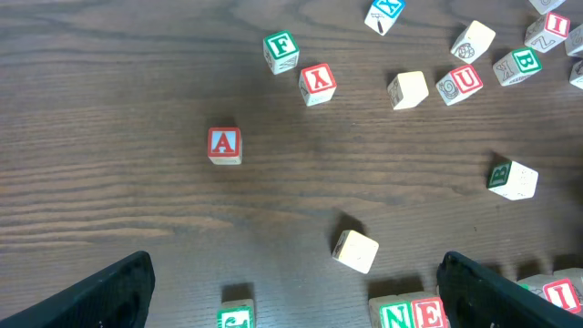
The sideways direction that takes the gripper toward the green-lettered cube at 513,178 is right.
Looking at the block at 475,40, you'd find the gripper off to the left in this shot.
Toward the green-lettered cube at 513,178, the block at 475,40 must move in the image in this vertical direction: down.
